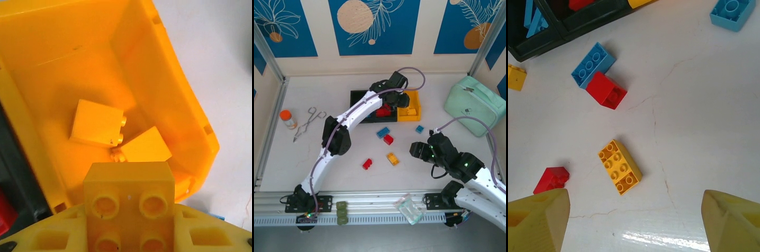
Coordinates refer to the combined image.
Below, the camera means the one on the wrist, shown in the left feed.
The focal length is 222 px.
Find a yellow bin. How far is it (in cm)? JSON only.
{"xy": [178, 101], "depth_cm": 16.9}
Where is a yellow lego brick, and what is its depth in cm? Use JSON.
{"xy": [128, 209], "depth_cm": 7.6}
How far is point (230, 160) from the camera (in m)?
0.259
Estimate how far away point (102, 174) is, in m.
0.079
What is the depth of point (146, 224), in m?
0.077
